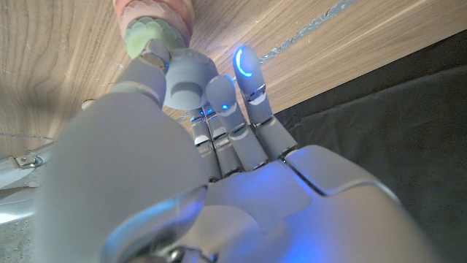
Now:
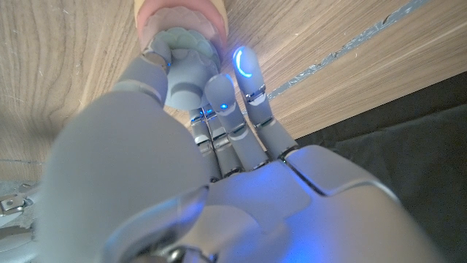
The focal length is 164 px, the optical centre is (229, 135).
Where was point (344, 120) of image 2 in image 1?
[309, 98]
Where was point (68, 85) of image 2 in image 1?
[54, 59]
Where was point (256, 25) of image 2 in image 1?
[222, 12]
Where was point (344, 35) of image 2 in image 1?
[296, 24]
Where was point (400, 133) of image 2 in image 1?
[349, 109]
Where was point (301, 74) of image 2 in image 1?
[266, 55]
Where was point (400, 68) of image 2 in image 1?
[347, 53]
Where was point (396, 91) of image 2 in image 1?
[348, 73]
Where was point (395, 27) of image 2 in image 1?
[336, 19]
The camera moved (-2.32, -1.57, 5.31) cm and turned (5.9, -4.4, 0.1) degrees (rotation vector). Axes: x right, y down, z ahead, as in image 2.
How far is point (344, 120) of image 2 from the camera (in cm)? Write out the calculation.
Match in image 1: (309, 98)
Lens distortion: small
Without the rotation = (309, 98) rotated by (-5.9, 4.4, -0.1) degrees = (324, 114)
Parallax in x = 324 − 344 = -20 px
Pixels from centre = 324 − 229 = 95 px
Depth = (focal length × move right − pixels from centre × move ahead) / parallax = (164 × (-2.32) − 95 × 5.31) / (-20) = (-380.48 − 504.45) / (-20) = -884.93 / (-20) = 44.2 cm
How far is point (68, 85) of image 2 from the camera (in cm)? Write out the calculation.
Match in image 1: (54, 59)
Lens distortion: small, but non-square pixels can throw off triangulation
Depth by eye ≈ 22.8 cm
